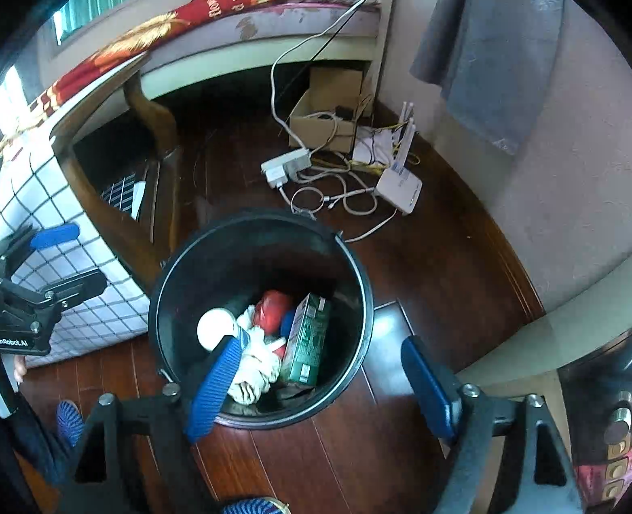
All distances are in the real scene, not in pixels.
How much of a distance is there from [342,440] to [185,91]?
3.649ft

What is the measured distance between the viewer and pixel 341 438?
0.356 m

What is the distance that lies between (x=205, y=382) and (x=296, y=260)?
0.907ft

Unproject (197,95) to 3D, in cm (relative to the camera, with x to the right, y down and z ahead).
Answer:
(-43.9, -61.0, 70.6)

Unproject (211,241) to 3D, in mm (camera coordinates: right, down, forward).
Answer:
(-129, -20, 289)

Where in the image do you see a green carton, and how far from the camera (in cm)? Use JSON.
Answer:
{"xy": [307, 337], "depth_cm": 31.6}

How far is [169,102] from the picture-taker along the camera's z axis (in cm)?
65.7

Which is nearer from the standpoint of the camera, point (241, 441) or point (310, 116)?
point (241, 441)

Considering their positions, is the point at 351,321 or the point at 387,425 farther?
the point at 387,425

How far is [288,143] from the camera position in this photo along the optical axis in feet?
2.495

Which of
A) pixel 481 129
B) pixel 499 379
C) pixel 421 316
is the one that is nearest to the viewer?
pixel 499 379

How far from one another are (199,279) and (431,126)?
74.2 centimetres

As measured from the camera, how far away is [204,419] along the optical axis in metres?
0.067

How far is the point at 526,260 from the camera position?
0.442m

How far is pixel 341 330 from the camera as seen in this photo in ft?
0.996

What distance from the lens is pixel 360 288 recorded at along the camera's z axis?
0.240m

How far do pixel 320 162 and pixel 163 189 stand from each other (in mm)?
449

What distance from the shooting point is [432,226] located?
23.45 inches

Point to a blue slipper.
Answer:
(70, 422)
